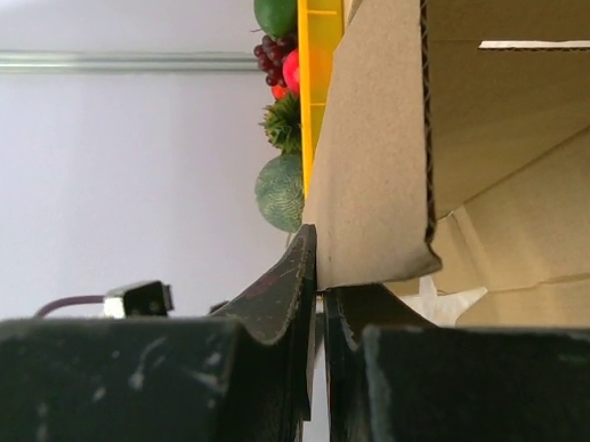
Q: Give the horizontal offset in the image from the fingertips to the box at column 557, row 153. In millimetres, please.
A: right: 94
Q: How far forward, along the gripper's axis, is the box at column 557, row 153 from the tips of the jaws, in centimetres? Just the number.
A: 4
